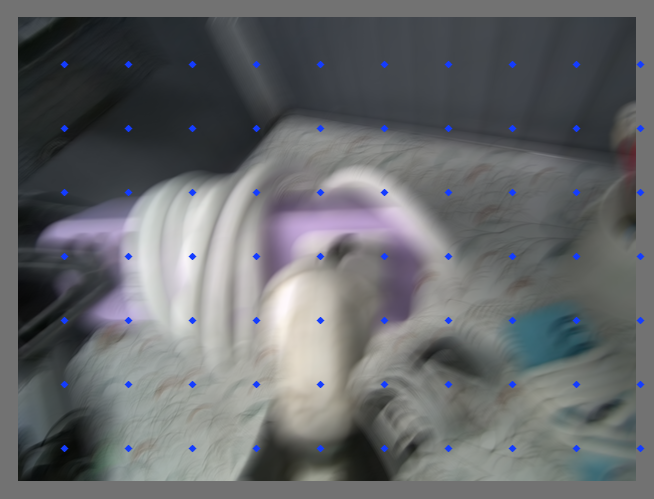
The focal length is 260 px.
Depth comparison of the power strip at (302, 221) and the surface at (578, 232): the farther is the surface at (578, 232).
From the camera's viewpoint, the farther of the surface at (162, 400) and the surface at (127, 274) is the surface at (162, 400).
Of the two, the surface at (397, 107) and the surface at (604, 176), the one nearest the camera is the surface at (604, 176).
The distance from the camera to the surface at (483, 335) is 31 cm.
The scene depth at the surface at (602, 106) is 33 cm.
